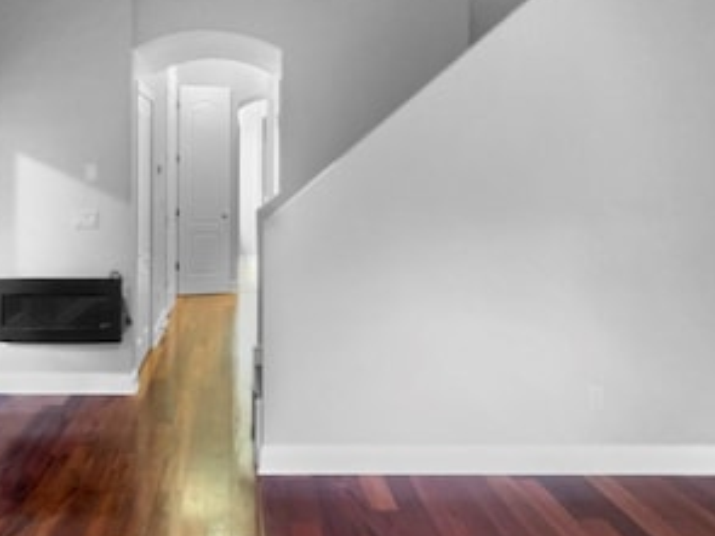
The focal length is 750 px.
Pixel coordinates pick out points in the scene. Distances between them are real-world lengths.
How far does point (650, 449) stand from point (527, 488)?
0.70m

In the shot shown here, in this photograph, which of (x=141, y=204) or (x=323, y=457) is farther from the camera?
(x=141, y=204)

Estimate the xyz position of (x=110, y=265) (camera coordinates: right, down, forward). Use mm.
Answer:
(-1655, -12, 4868)

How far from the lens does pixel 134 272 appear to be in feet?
16.3

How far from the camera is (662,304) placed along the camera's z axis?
407 cm

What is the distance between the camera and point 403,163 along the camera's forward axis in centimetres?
379

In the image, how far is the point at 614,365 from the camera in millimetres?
4066

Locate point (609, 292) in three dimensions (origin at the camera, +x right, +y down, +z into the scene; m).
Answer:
(1.19, 0.09, 4.02)

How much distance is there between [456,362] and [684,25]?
1.98 m

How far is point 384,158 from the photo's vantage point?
12.4 feet

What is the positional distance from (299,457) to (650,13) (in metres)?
2.77

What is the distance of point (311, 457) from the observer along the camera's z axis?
12.6 feet

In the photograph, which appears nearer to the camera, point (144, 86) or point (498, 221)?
point (498, 221)

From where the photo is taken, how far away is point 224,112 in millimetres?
8970

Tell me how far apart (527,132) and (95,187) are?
8.90ft

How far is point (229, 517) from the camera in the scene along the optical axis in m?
3.33

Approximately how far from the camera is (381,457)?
154 inches

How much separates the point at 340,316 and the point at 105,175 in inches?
79.6

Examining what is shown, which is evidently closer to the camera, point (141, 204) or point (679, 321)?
point (679, 321)

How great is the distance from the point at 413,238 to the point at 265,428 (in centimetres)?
118

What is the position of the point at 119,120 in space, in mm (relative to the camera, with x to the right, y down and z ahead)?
(-1574, -977, 4745)
